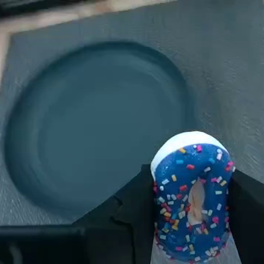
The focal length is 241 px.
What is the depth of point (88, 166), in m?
0.230
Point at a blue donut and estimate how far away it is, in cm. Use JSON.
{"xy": [192, 192], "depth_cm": 9.1}
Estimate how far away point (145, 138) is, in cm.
23.4
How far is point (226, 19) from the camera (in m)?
0.287
